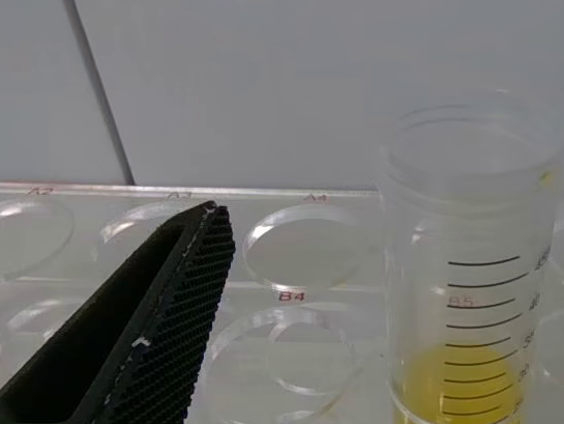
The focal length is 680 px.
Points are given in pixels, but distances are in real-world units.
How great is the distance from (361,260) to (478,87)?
3.30 inches

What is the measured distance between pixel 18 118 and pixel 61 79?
3.0 centimetres

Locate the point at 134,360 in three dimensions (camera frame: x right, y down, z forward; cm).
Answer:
(-1.8, 1.9, 9.2)

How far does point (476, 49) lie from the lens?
0.826 feet

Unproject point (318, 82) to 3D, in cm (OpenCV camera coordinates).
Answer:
(1.5, -5.1, 27.4)

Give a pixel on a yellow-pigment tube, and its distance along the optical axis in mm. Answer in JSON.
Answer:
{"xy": [462, 330], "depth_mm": 107}

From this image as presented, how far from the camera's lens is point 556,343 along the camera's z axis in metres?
0.205

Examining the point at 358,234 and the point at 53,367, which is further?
the point at 358,234

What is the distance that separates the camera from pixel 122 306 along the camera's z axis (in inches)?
4.10

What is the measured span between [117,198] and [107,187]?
1.9cm

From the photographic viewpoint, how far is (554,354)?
200mm

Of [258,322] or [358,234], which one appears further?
[358,234]

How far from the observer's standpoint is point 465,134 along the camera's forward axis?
10.84 inches

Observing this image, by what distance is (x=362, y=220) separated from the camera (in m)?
0.276

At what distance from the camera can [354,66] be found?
0.875 feet

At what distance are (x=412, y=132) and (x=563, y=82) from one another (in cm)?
6.5

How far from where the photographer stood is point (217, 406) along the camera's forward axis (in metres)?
0.208

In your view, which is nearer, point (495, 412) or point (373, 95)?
point (495, 412)
